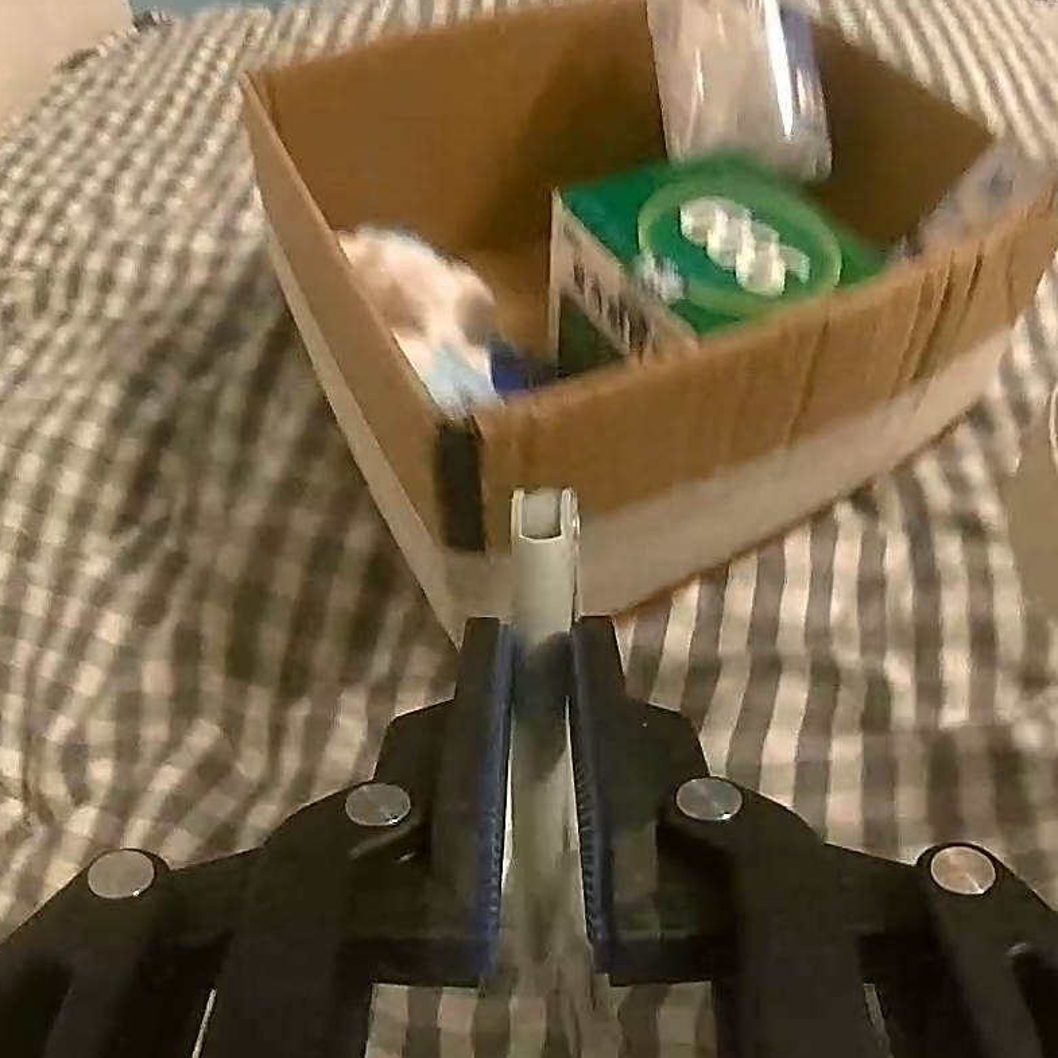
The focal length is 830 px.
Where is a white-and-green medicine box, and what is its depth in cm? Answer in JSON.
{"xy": [663, 254], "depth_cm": 21.1}
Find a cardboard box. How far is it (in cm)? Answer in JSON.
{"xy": [453, 132], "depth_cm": 28.6}
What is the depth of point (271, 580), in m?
0.233
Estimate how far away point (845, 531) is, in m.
0.248
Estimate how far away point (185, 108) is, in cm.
45.6
